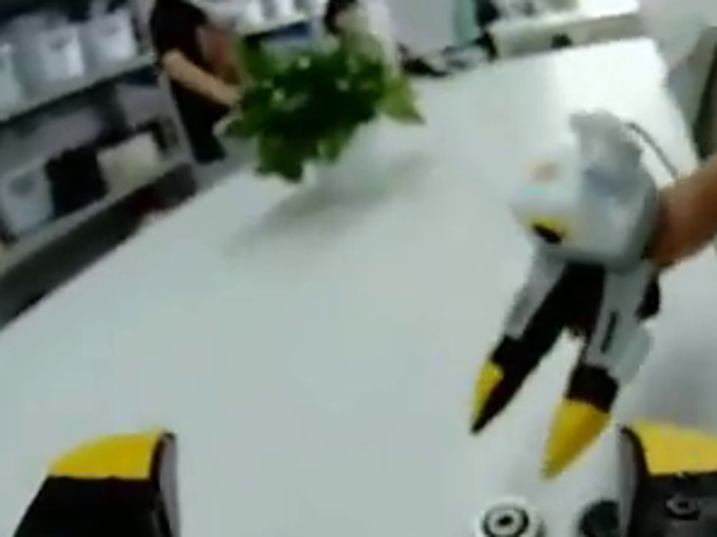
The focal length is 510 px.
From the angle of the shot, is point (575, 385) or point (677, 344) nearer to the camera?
point (575, 385)

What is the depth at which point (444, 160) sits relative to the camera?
38.18 inches

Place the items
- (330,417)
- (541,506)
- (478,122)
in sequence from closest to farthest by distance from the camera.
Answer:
(541,506) < (330,417) < (478,122)

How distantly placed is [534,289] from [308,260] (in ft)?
1.58

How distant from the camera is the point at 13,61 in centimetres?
175.4

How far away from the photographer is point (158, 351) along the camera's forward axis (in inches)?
25.61

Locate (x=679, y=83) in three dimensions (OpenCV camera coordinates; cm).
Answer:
(67.5, -36.9, 87.5)

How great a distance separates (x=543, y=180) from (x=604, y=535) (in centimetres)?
21.1

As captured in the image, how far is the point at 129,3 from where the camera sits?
233.7 centimetres

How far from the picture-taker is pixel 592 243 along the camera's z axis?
0.26m

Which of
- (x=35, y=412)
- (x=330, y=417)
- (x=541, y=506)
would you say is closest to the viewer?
(x=541, y=506)

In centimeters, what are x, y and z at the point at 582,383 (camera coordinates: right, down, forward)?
(12.4, 6.8, 26.6)

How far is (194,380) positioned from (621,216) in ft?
1.59

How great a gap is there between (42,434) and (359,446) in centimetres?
42.1

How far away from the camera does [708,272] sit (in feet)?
1.41

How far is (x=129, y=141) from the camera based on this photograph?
2.40m

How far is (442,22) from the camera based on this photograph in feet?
15.91

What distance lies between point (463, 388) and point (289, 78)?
0.62m

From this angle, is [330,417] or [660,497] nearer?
[660,497]

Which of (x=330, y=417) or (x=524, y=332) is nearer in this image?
(x=524, y=332)

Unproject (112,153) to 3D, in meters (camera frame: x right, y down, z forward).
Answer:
(-1.223, -0.531, 2.291)

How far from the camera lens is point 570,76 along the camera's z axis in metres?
1.28

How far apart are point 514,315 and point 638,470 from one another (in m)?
0.24
